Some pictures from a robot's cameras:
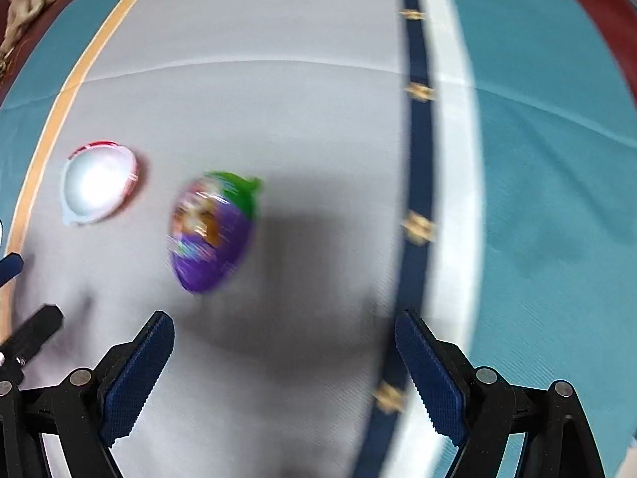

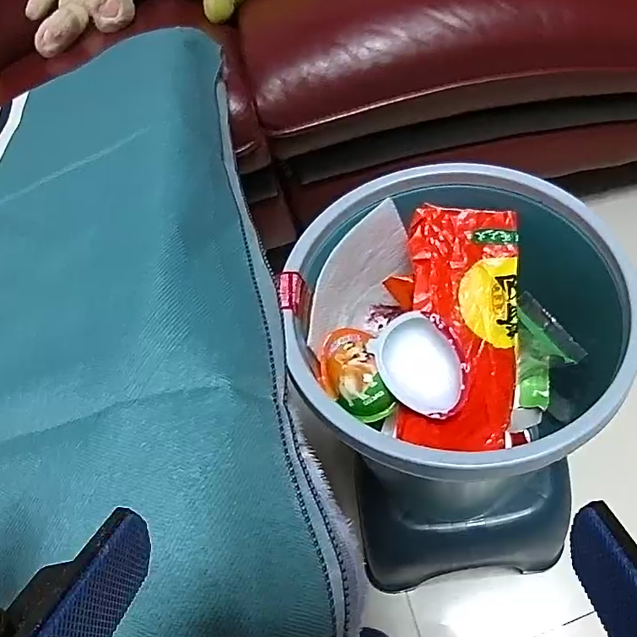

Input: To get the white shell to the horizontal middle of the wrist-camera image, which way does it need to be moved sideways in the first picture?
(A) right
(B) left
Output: A
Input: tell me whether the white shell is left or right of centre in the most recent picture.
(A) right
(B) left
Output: A
